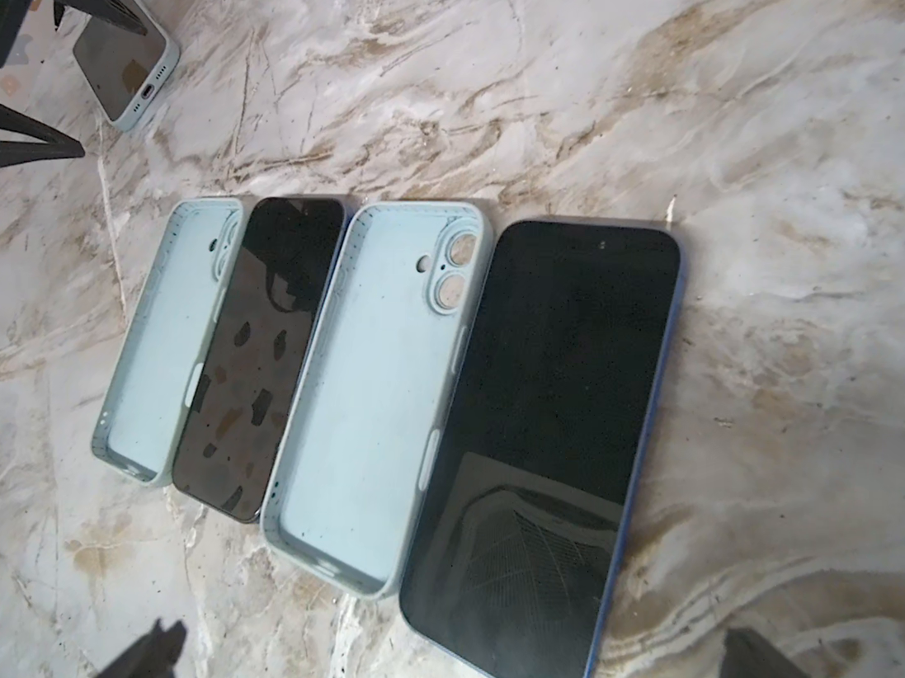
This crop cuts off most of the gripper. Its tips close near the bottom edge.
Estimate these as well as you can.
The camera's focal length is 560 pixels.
fingertip approach distance the phone case at (357, 449): 128 mm.
the phone case at (357, 449) left-right relation to gripper: Left.
forward reach from fingertips to the black phone at (517, 539): 76 mm.
lateral move to align with the black phone at (517, 539): 25 mm to the right.
